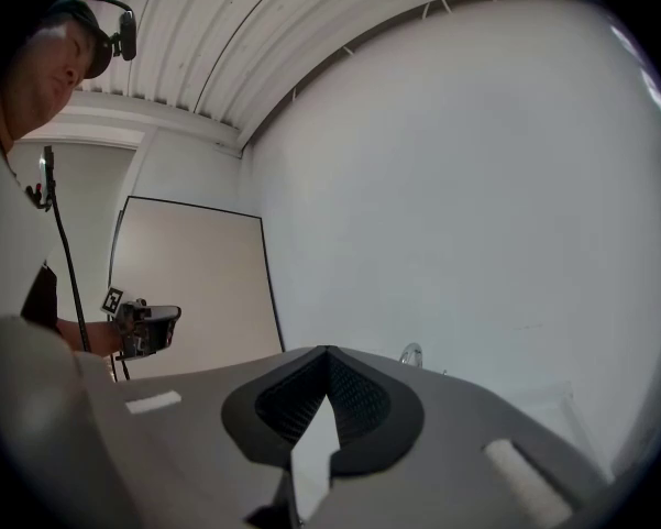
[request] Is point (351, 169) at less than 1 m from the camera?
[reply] Yes
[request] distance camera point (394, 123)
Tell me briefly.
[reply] Measured from the camera, point (394, 123) is 0.551 m away.
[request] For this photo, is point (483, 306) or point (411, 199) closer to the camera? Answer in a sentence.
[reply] Out of point (483, 306) and point (411, 199), closest to the camera is point (483, 306).
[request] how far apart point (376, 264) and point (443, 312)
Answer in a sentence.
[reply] The actual distance between point (376, 264) and point (443, 312) is close to 0.283 m.
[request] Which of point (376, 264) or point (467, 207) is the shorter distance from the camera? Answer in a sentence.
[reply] Out of point (376, 264) and point (467, 207), closest to the camera is point (467, 207).
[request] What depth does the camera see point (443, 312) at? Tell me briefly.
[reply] The camera's distance to point (443, 312) comes out to 0.448 m.
